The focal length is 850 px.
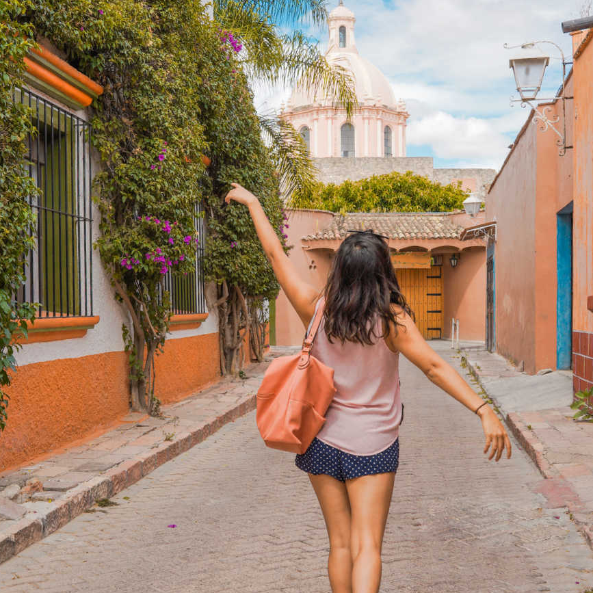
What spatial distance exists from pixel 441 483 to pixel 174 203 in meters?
4.53

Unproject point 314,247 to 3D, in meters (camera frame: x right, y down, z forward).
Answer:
(0.61, -1.60, 28.07)

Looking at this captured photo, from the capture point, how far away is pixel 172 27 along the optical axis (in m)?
10.8

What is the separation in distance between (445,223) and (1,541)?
94.9 ft

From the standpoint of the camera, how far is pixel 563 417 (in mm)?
9883

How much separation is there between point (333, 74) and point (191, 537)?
1361cm

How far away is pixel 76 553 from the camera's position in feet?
16.8

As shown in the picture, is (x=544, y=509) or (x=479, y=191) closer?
(x=544, y=509)

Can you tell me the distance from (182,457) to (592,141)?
5.92 m

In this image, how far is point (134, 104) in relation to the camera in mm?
9572

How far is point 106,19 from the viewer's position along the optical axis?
8612mm

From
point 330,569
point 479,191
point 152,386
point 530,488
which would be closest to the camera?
point 330,569

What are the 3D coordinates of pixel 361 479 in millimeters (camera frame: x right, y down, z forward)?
(244, 686, 3174)

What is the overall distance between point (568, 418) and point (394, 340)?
7.22 meters

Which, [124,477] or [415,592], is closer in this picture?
[415,592]

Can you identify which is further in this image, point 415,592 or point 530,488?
point 530,488

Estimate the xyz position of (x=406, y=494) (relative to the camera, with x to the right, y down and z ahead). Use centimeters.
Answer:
(86, 155, 662)

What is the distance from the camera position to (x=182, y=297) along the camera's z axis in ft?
43.2

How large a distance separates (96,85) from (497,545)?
20.7 ft

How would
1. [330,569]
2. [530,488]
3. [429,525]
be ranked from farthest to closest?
[530,488] > [429,525] > [330,569]

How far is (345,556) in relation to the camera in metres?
3.19

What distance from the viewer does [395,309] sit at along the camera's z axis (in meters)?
3.27

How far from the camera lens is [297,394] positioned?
3.13 meters
